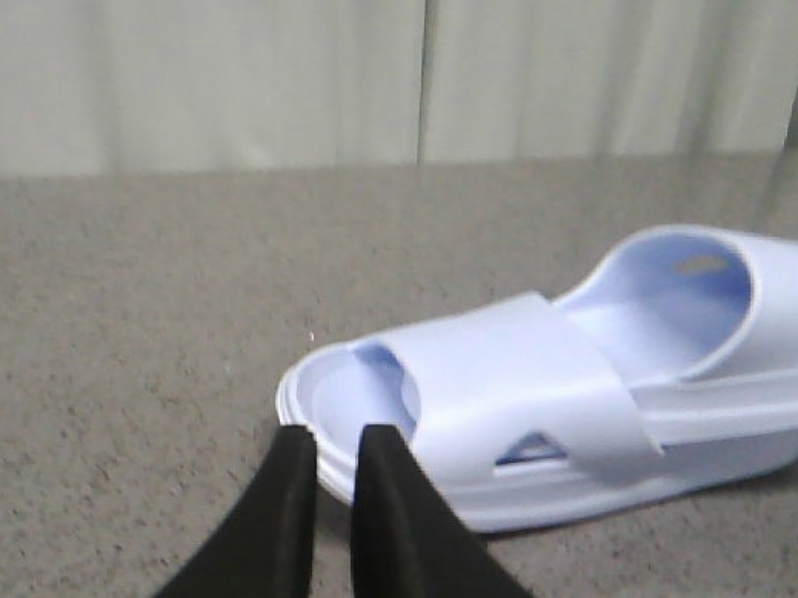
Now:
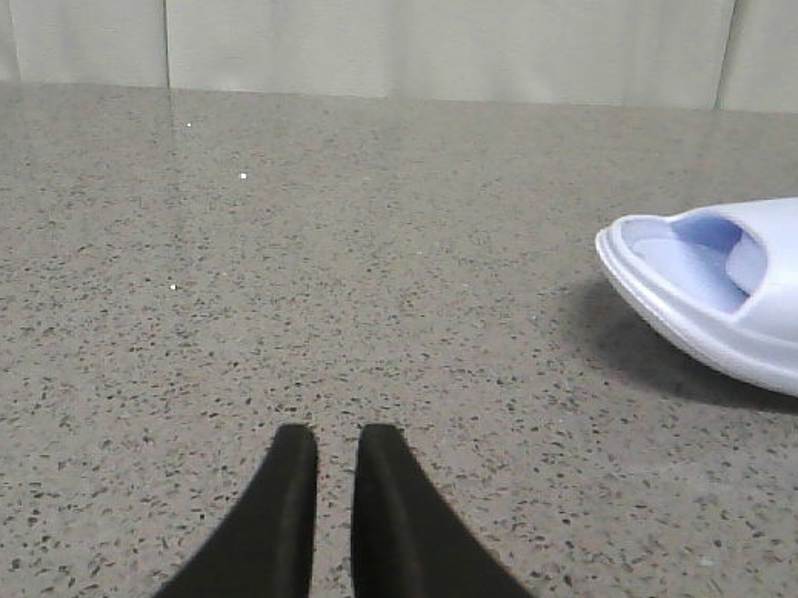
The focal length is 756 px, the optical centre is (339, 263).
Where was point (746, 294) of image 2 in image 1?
[414, 425]
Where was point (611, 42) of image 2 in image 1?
[318, 108]
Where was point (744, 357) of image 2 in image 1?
hidden
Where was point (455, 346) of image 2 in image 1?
[150, 527]
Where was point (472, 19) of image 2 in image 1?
[181, 91]
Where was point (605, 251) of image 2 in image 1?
[282, 410]
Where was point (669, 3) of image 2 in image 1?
[366, 71]
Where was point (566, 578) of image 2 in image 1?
out of view
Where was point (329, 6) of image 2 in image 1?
[21, 86]
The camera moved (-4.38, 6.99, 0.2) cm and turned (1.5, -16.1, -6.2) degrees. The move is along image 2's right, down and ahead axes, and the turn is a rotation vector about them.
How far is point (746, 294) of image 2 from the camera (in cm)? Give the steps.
In image 1: (414, 425)
Lens distortion: small
Without the rotation = (414, 425) rotated by (-1.5, 16.1, 6.2) degrees = (620, 478)
Disparity in y = 478 - 294 = 184 px
Pixels from centre = 478 - 263 = 215 px
Depth = (focal length · move down - pixels from centre · move ahead) / disparity = (756 · 6.99 - 215 · 0.2) / 184 = (5284.44 - 43) / 184 = 5241.44 / 184 = 28.5 cm
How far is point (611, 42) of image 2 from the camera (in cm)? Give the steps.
In image 1: (318, 108)
Lens distortion: small
Without the rotation = (318, 108) rotated by (-1.5, 16.1, 6.2) degrees = (550, 134)
Disparity in y = 134 - 42 = 92 px
Pixels from centre = 134 - 263 = -129 px
Depth = (focal length · move down - pixels from centre · move ahead) / disparity = (756 · 6.99 - (-129) · 0.2) / 92 = (5284.44 - (-25.8)) / 92 = 5310.24 / 92 = 57.7 cm
